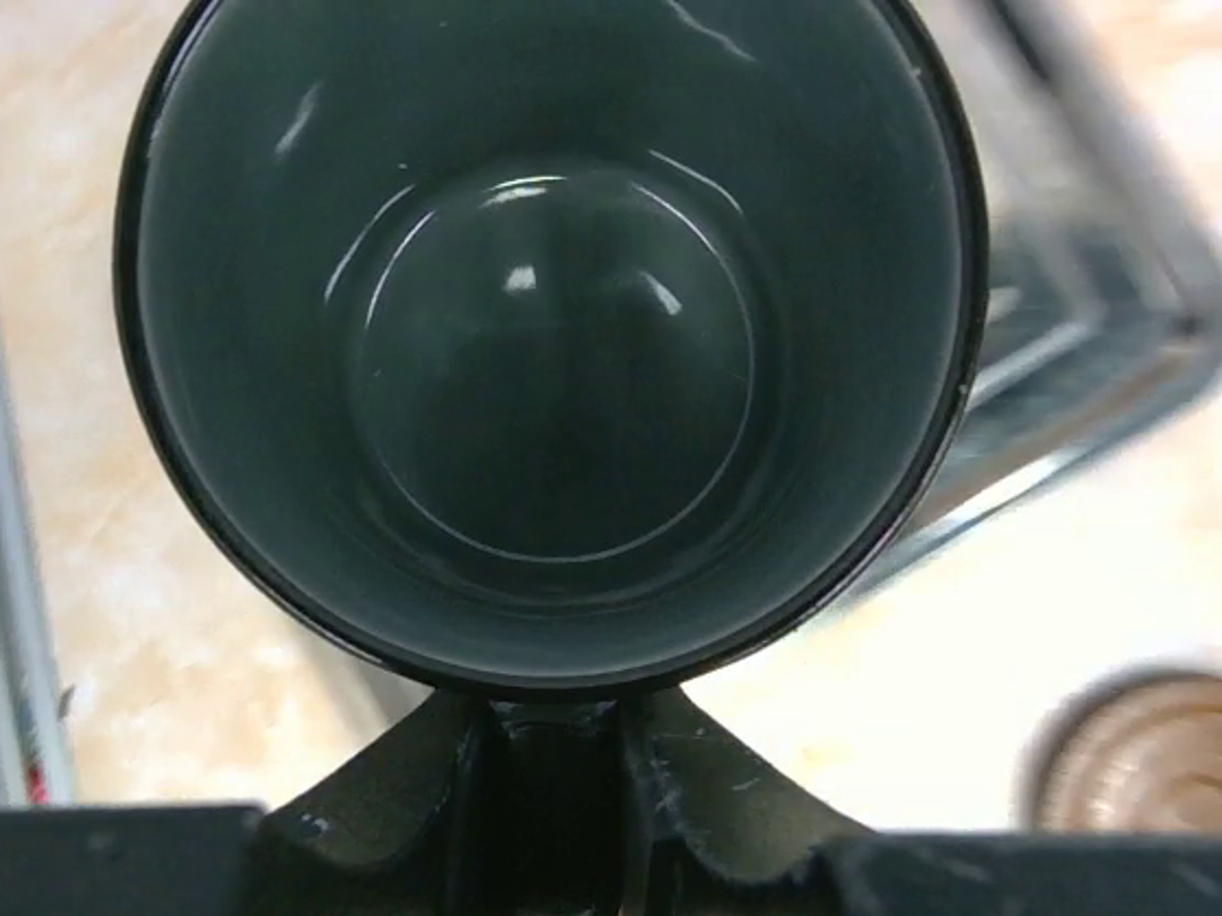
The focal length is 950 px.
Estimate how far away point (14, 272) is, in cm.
36.9
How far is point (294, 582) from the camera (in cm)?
9.8
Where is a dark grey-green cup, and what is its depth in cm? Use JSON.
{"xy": [554, 283], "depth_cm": 14.1}
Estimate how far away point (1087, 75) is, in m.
0.34
